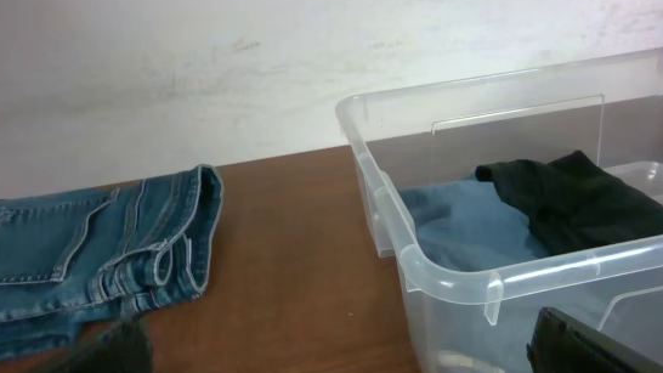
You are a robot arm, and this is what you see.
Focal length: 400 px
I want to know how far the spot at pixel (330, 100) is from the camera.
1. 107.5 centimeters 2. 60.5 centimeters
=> 2
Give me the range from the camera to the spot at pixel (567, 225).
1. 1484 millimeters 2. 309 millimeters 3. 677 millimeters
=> 2
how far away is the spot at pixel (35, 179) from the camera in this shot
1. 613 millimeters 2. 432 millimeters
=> 1
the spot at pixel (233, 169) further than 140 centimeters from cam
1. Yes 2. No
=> 2
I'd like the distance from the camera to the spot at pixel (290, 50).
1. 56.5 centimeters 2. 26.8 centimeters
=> 1
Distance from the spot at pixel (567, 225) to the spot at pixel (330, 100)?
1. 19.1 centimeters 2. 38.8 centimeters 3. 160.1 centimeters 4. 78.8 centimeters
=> 2
